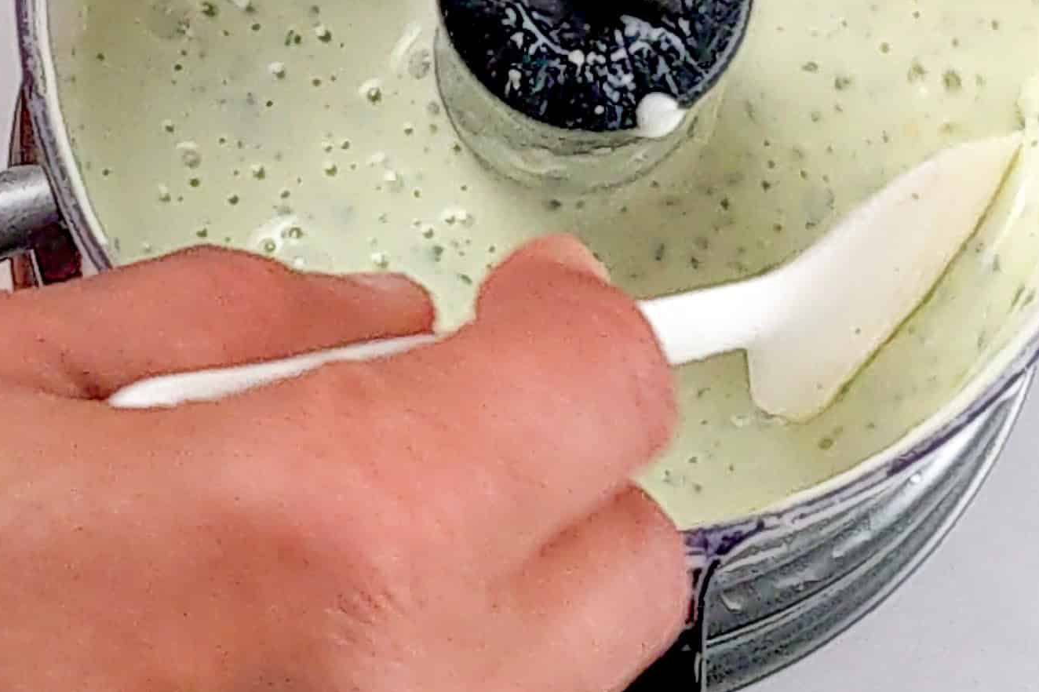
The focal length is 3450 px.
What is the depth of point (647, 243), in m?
0.45
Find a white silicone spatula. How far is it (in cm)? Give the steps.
Location: (762, 311)
Endpoints: (111, 399), (978, 223)
Apparent size = sqrt((978 - 111)^2 + (399 - 223)^2) = 885 px
Real size: about 11.0 cm
Depth = focal length * real size / apparent size = 3450 * 11.0 / 885 = 42.9 cm
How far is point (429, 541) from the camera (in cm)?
32.2
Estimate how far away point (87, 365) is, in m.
0.35
